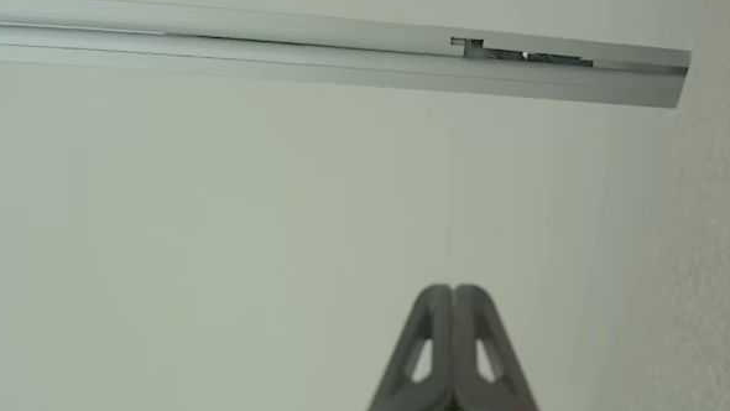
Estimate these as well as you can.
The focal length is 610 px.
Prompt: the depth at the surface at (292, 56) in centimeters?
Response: 69.9

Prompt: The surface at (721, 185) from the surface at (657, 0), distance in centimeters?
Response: 41.4

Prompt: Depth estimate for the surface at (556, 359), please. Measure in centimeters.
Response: 87.3

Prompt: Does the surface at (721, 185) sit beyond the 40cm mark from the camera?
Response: no

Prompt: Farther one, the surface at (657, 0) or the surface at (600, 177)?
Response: surface at (600, 177)

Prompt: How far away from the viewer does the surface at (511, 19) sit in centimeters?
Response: 64.6

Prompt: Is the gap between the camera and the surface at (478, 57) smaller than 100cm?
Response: yes

